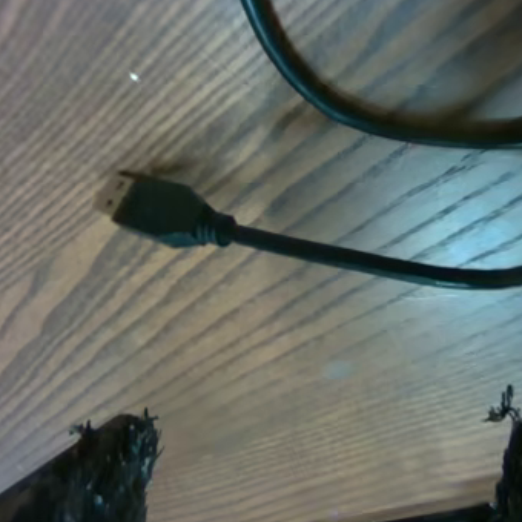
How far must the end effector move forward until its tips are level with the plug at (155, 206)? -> Approximately 53 mm
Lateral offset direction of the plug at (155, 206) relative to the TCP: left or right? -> Left
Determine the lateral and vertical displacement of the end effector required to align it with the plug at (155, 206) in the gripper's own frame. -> 47 mm left, 30 mm up
